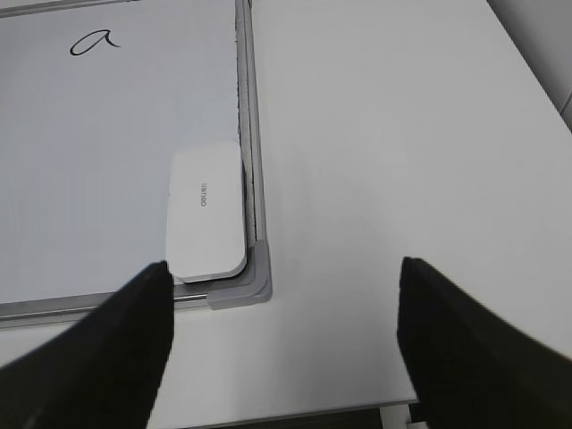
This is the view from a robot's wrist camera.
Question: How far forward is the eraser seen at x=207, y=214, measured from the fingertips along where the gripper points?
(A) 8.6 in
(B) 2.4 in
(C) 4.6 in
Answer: A

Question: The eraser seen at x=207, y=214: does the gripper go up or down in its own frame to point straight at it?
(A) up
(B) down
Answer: B

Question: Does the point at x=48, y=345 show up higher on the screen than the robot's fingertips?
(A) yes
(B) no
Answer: B

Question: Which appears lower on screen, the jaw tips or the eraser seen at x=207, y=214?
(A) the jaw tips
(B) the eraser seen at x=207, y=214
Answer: A

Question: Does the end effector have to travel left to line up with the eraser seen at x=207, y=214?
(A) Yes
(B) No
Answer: A

